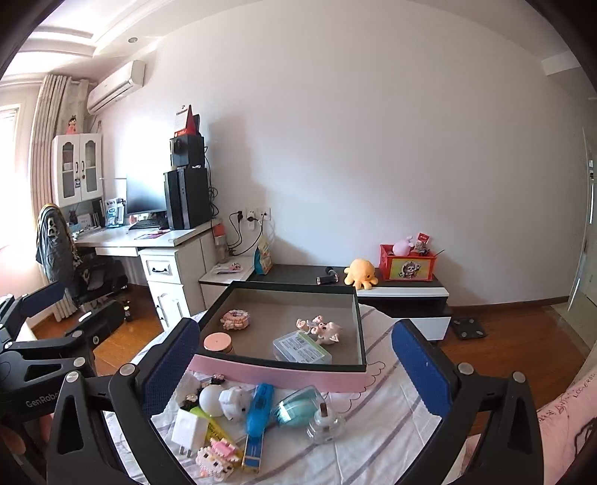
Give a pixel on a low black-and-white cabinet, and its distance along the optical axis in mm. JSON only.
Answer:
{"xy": [395, 294], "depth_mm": 1133}

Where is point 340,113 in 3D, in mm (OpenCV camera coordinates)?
(290, -890, 1221)

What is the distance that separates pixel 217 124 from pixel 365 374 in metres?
1.66

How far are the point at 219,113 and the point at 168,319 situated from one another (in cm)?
143.4

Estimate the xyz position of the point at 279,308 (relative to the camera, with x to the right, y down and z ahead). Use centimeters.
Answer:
(-3.4, 11.9, 50.8)

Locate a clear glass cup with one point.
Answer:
(326, 421)

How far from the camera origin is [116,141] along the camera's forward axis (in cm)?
152.2

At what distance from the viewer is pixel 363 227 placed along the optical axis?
1422mm

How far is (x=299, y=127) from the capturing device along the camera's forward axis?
1292 millimetres

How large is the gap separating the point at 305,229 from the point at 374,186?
0.52 m

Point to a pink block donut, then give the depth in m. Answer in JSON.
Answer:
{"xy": [234, 319], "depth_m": 0.423}

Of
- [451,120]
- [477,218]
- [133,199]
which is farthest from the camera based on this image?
[133,199]

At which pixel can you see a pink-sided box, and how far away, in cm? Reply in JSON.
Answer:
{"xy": [283, 373], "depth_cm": 28.7}

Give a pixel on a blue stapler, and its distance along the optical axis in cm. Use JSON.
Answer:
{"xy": [258, 410], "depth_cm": 23.7}

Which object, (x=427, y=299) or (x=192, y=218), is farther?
(x=192, y=218)

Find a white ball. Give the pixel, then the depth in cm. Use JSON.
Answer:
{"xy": [209, 398], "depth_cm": 24.0}

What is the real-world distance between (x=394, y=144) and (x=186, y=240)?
1.39 metres

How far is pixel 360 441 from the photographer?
0.665 ft

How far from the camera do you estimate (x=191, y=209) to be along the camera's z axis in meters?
1.28

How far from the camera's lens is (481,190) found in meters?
1.17

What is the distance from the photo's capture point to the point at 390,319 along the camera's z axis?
44.7 cm

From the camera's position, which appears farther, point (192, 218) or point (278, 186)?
point (278, 186)

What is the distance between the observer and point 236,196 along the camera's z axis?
1.50 metres
